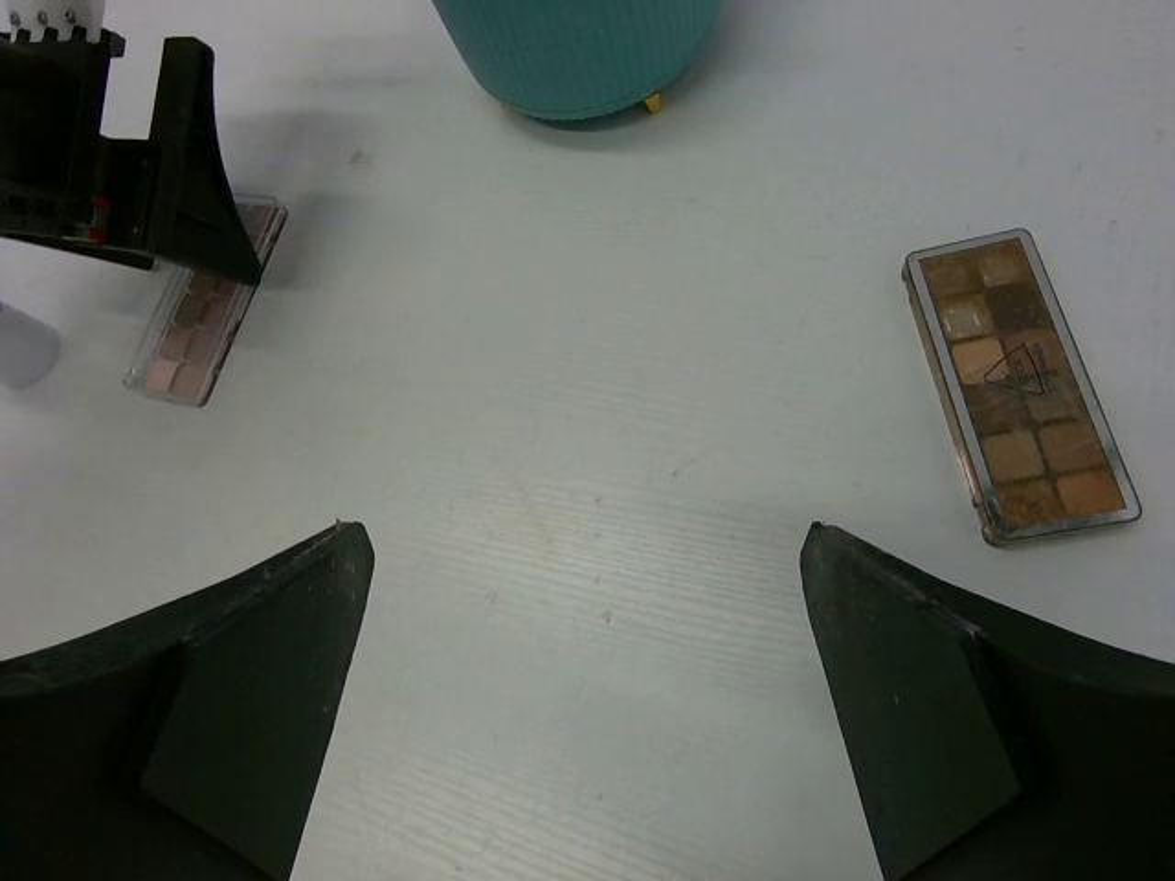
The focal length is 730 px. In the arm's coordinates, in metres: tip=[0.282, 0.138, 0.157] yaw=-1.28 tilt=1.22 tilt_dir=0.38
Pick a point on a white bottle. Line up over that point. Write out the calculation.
White bottle: at (30, 344)
Spot straight below the gripper: (680, 619)
Gap right in the picture ≈ -0.370 m
Gap up in the picture ≈ 0.163 m
Picture right, in the arm's axes = (cos(yaw), sin(yaw)) = (cos(-1.28), sin(-1.28)) = (0.287, -0.958)
Picture up, in the arm's axes = (-sin(yaw), cos(yaw)) = (0.958, 0.287)
Move = gap right × picture right + gap up × picture up = -0.370 × (0.287, -0.958) + 0.163 × (0.958, 0.287) = (0.050, 0.401) m
New position = tip + move = (0.282, 0.138) + (0.050, 0.401) = (0.332, 0.539) m
Distance to move = √(0.050² + 0.401²) = 0.404 m
Lined up to begin with (within 0.02 m)? 0.404 ≥ 0.02, so no
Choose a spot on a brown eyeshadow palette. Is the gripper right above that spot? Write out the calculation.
Brown eyeshadow palette: at (1038, 450)
Spot straight below the gripper: (680, 619)
Gap right in the picture ≈ 0.143 m
Gap up in the picture ≈ 0.059 m
Picture right, in the arm's axes = (cos(yaw), sin(yaw)) = (cos(-1.28), sin(-1.28)) = (0.287, -0.958)
Picture up, in the arm's axes = (-sin(yaw), cos(yaw)) = (0.958, 0.287)
Move = gap right × picture right + gap up × picture up = 0.143 × (0.287, -0.958) + 0.059 × (0.958, 0.287) = (0.098, -0.120) m
New position = tip + move = (0.282, 0.138) + (0.098, -0.120) = (0.380, 0.018) m
Distance to move = √(0.098² + (-0.120)²) = 0.155 m
Lined up (within 0.02 m)? 0.155 ≥ 0.02, so no
